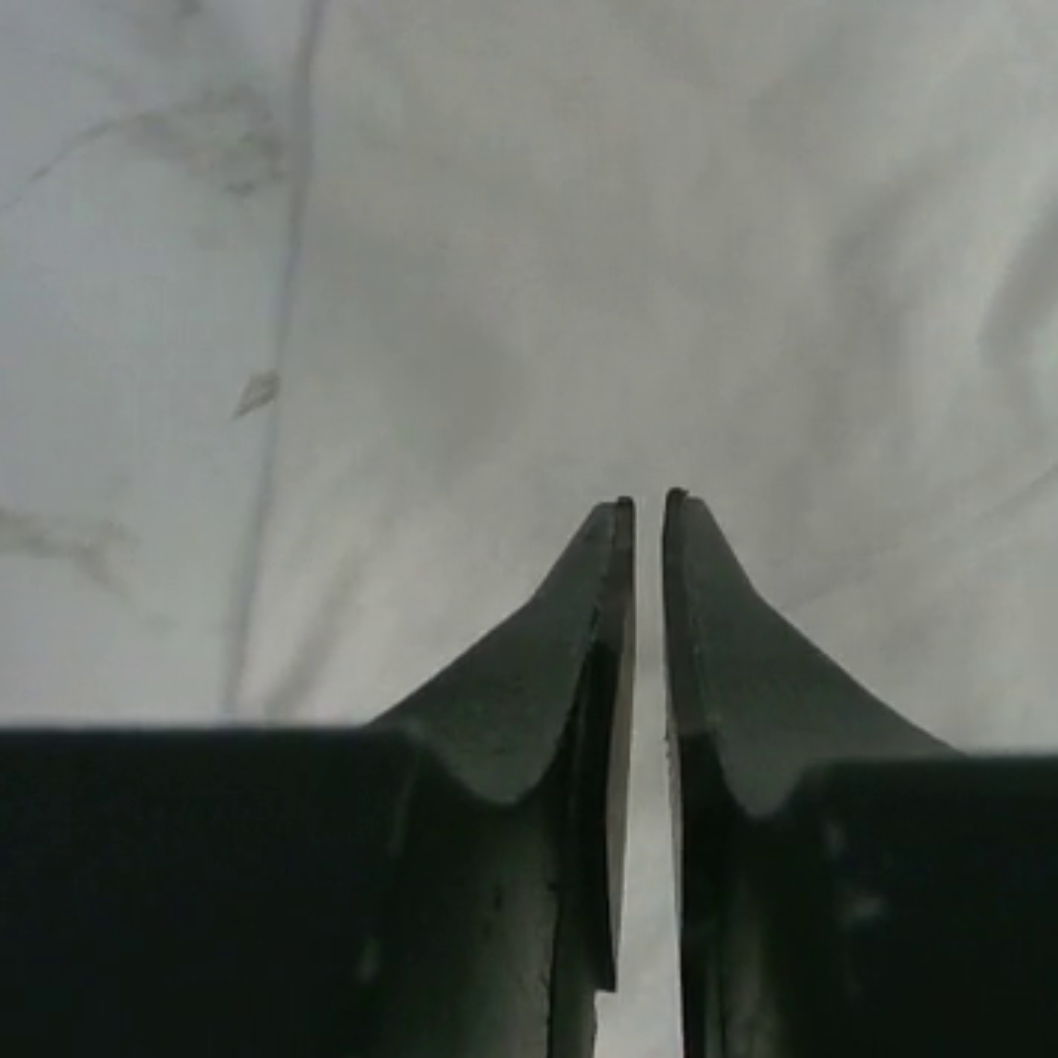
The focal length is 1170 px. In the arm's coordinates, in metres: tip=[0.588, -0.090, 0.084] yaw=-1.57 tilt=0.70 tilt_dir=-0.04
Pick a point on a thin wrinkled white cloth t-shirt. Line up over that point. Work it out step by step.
Thin wrinkled white cloth t-shirt: at (797, 108)
Where the gripper would land: (637, 413)
Error right in the image ≈ 0.027 m
Error up in the image ≈ 0.054 m
Image right, in the arm's axes = (cos(yaw), sin(yaw)) = (cos(-1.57), sin(-1.57)) = (0.001, -1.000)
Image up, in the arm's axes = (-sin(yaw), cos(yaw)) = (1.000, 0.001)
Move = error right * image right + error up * image up = 0.027 * (0.001, -1.000) + 0.054 * (1.000, 0.001) = (0.054, -0.027) m
New position = tip + move = (0.588, -0.090) + (0.054, -0.027) = (0.642, -0.117) m
Length of the move = sqrt(0.054^2 + (-0.027)^2) = 0.060 m
Lined up before moving (within 0.02 m)? 0.060 >= 0.02, so no
